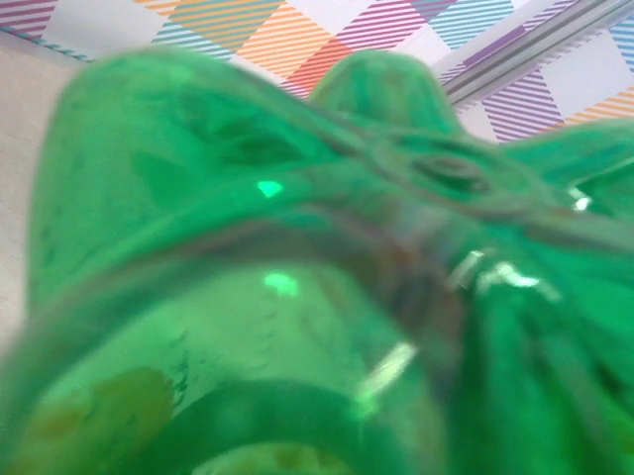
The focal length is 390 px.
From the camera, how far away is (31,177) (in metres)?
0.320

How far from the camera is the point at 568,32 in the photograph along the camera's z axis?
534mm

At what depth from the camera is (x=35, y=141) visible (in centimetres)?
33.3

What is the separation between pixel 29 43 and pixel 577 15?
0.661 metres

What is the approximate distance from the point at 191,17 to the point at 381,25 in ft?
0.751

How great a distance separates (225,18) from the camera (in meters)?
0.413

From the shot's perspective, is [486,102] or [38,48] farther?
[486,102]

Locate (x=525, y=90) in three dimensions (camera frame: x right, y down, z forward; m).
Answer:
(0.328, -0.227, 0.590)

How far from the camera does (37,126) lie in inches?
13.30

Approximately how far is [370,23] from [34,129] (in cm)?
38.3

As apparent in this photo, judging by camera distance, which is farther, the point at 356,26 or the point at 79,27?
the point at 356,26

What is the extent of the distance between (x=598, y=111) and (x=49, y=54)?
0.672 m

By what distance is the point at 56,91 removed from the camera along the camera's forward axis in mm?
363

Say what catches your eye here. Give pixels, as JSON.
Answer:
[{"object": "green bottle", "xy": [297, 297]}]

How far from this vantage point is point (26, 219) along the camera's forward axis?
30.7 cm

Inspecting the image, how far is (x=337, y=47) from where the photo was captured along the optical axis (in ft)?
1.633

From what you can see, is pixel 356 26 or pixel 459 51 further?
pixel 459 51

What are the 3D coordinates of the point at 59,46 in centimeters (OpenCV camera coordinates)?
(-25.7, -19.8, 39.4)
